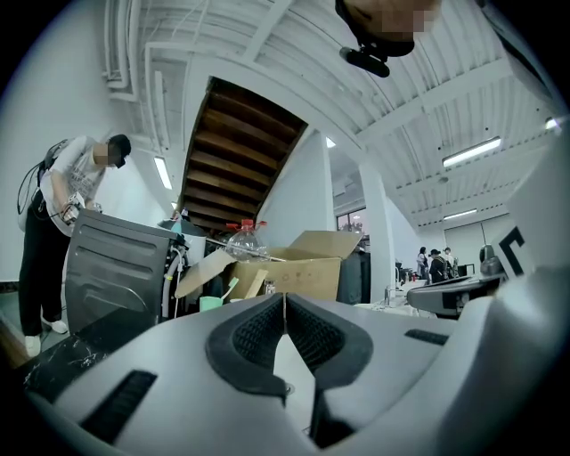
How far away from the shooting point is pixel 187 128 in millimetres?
1337

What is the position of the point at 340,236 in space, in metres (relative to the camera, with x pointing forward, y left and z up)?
(0.901, -0.402, -0.062)

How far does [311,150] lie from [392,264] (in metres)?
1.66

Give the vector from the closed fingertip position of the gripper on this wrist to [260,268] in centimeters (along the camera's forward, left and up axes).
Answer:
(37.9, 9.4, -10.0)

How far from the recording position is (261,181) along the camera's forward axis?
1.89 meters

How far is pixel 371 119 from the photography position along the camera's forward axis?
130.3cm

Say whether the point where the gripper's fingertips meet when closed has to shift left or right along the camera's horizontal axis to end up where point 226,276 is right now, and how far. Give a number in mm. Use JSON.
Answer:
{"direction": "left", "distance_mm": 244}

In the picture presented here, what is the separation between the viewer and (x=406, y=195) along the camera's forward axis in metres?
2.51

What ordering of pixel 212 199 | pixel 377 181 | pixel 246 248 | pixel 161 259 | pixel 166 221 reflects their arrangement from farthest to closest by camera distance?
pixel 212 199, pixel 377 181, pixel 166 221, pixel 246 248, pixel 161 259

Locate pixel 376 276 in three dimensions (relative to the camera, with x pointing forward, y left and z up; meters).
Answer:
(1.318, -1.068, -0.563)

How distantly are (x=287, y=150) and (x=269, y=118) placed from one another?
487 mm

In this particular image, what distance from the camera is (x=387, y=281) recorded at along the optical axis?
1190 millimetres

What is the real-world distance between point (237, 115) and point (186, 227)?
1402 mm

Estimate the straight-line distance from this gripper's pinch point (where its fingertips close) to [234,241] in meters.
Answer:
0.58

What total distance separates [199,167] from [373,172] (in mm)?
2408

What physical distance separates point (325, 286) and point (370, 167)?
1.87m

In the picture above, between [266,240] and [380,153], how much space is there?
2353 millimetres

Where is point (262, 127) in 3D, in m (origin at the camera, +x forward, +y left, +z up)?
(1.463, 0.267, 1.268)

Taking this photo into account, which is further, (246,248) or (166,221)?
(166,221)

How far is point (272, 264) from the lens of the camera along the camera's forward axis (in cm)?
51.4

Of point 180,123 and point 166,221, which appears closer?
point 166,221

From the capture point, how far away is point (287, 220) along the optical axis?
1.66 meters

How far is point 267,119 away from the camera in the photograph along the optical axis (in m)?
1.35

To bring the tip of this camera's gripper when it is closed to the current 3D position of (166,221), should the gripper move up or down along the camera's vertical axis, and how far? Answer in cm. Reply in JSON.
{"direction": "up", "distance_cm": 11.3}

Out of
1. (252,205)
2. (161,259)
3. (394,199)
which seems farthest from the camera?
(394,199)

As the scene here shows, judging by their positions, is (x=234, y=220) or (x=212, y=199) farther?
(x=234, y=220)

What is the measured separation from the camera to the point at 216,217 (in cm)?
210.7
